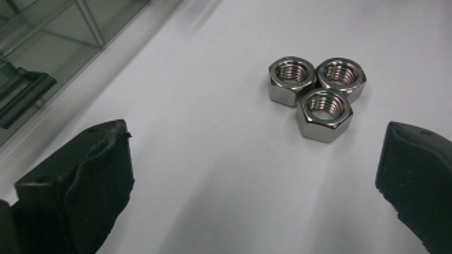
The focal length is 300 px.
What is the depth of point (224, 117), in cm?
14.2
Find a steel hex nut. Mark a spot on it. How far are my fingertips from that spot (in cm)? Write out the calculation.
Where the fingertips would meet: pixel (261, 153), depth ≈ 11.2 cm
Steel hex nut: pixel (341, 76), depth ≈ 14.3 cm
Ahead = object depth − fingertip depth = 14.3 − 11.2 = 3.1 cm
Right of the fingertips ≈ 4.1 cm
Down from the fingertips ≈ -3.7 cm
Straight-line distance = √(ahead² + right² + down²) = √(3.1² + 4.1² + (-3.7)²) = 6.3 cm
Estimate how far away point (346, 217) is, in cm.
11.2
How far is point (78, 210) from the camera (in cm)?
6.8
